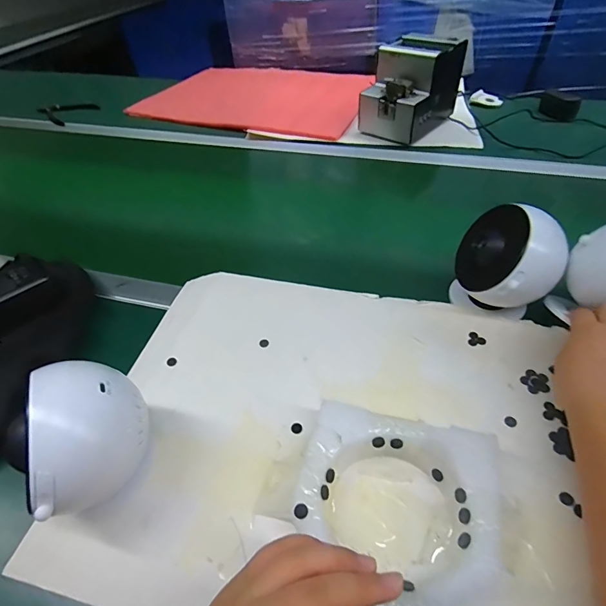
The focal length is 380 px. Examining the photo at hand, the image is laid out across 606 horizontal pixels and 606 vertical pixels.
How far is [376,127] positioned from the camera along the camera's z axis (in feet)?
2.56

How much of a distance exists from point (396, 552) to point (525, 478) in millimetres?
128

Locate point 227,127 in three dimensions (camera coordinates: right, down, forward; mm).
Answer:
(-162, -378, 827)

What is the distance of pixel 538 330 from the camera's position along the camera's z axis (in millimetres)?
422

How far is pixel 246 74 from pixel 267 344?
3.160 feet

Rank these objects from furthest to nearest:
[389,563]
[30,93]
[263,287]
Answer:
[30,93]
[263,287]
[389,563]

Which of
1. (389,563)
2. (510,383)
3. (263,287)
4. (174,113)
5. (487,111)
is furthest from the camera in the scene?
(174,113)

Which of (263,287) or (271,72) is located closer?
(263,287)

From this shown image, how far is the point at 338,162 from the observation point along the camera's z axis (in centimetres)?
128.2

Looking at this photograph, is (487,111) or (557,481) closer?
(557,481)

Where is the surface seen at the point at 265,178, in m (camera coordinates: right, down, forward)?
(-0.129, -0.427, 1.313)

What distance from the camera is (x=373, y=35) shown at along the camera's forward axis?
994mm

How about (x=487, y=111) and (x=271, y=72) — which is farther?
(x=271, y=72)

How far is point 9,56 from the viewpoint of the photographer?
1572mm

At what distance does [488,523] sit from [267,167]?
47.91 inches

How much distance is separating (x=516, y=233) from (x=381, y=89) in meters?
0.50

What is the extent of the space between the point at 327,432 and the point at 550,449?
0.20 meters

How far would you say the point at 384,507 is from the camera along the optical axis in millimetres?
312

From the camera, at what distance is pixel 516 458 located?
1.101 feet

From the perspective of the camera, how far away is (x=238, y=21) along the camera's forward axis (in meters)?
1.04

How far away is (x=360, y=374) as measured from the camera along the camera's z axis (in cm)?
38.9

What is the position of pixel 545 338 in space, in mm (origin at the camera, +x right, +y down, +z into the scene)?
(263, 39, 414)

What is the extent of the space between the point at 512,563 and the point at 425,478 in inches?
3.13
